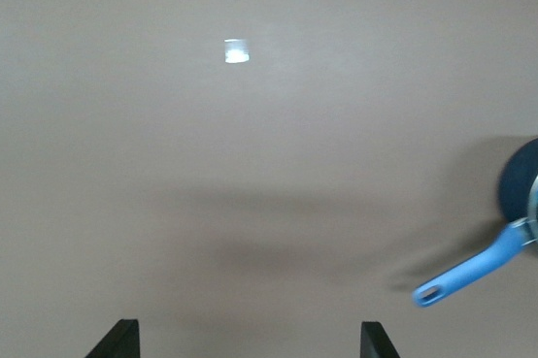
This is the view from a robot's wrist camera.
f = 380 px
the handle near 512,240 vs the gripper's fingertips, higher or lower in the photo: higher
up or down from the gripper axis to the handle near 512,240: down
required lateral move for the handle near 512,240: right
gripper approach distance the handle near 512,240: 0.300 m
